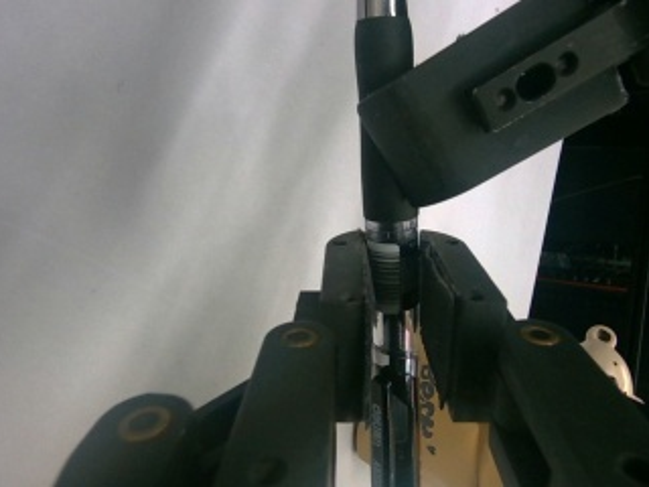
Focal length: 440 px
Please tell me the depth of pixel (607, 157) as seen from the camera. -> 128.3 cm
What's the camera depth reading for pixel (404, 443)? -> 8.9 cm
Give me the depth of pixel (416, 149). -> 6.2 cm
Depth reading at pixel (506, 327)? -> 6.8 cm
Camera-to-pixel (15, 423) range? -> 9.3 cm
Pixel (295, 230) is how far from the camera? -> 15.5 cm
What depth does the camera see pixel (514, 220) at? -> 38.1 cm
